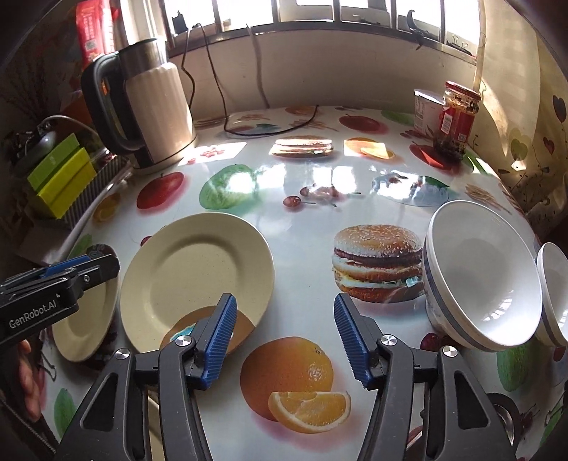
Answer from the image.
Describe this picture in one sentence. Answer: A black gripper with blue-edged fingers reaches over a table with a food-patterned cover, which holds cream plates, white bowls, an electric kettle and a jar near a window.
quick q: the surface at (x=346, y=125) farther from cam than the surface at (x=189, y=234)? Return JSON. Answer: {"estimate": true}
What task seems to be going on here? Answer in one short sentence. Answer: The gripper seems to be handling the dishes on the table.
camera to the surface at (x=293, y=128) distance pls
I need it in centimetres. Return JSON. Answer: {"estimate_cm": 36}
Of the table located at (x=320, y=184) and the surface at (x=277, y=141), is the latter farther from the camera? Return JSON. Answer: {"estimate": true}
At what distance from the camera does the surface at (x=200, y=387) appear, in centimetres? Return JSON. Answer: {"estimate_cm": 6}
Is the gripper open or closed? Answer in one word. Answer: Open
